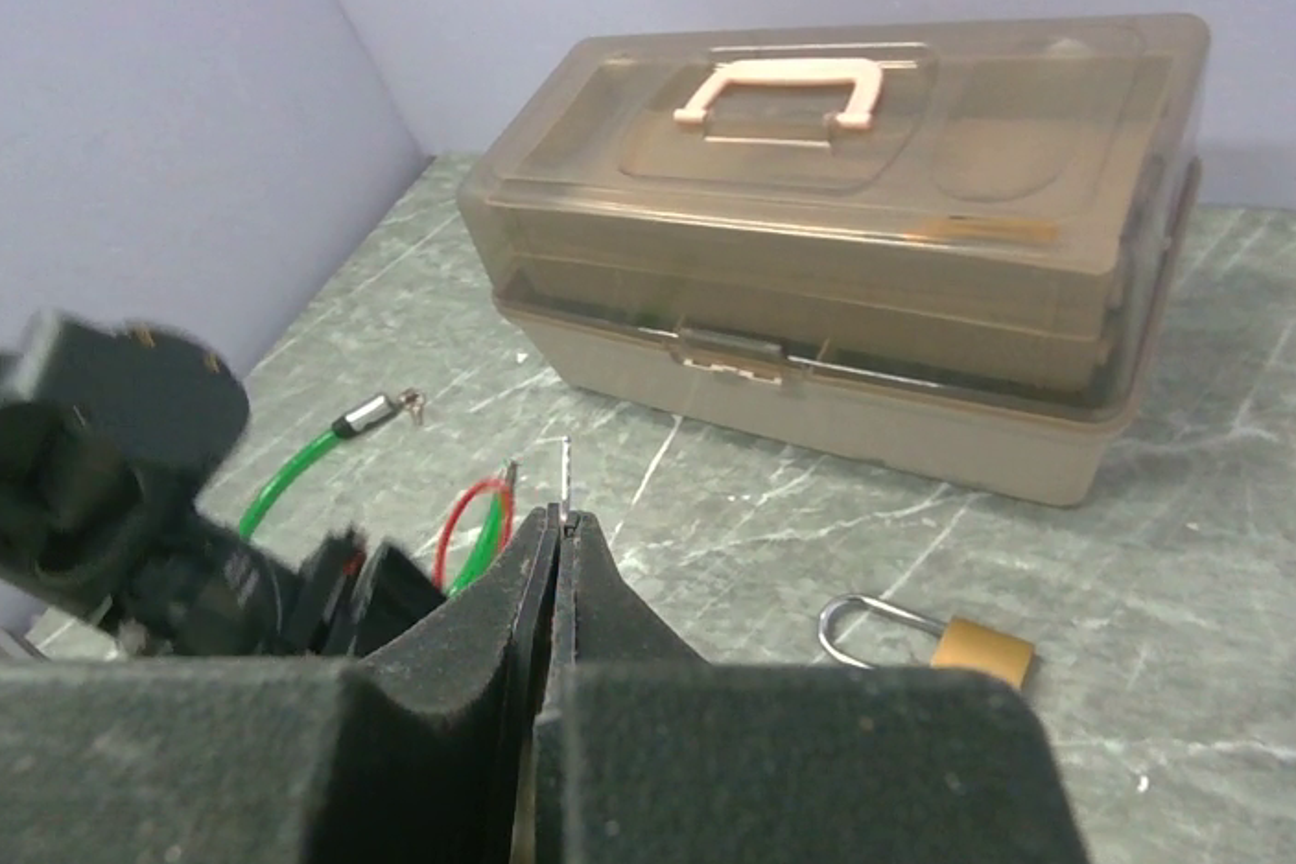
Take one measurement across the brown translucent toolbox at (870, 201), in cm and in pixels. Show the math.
True size ≈ 40.5 cm
Opposite edges: (516, 118), (1168, 271)
Size in the image = sqrt((1168 - 516)^2 + (271 - 118)^2) = 670 px
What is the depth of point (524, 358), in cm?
73.5
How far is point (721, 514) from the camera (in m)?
0.570
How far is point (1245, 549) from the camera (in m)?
0.442
